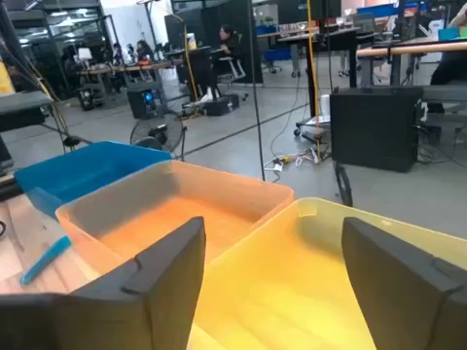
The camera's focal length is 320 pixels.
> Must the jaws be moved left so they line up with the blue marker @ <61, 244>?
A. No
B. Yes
B
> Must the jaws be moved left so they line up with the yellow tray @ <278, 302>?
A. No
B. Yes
A
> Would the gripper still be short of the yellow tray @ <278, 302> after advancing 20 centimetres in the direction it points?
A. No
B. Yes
A
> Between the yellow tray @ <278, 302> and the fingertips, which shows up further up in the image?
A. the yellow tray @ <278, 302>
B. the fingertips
B
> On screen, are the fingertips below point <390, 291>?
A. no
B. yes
A
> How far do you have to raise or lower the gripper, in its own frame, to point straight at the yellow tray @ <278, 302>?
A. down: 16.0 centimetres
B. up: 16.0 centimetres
A
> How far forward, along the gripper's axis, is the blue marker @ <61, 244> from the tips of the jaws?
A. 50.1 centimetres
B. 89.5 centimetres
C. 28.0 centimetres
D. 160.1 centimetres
C
